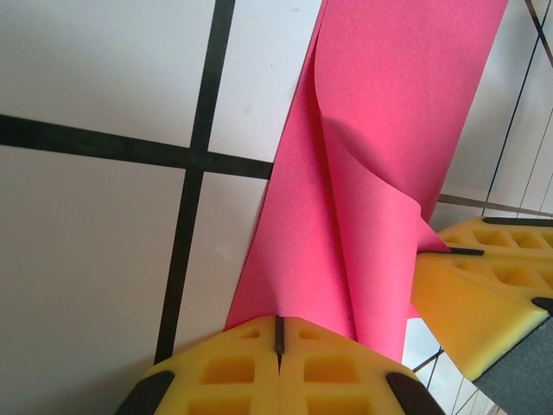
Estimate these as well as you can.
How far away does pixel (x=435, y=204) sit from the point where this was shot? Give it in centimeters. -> 14.9 cm.
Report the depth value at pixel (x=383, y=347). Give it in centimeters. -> 11.4 cm or so.
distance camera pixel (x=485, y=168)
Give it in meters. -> I'd say 0.186 m.
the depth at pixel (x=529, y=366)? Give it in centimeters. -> 10.1 cm.
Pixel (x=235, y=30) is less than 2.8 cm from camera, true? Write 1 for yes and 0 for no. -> 0
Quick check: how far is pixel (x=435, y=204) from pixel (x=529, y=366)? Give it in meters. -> Roughly 0.069 m in a straight line.
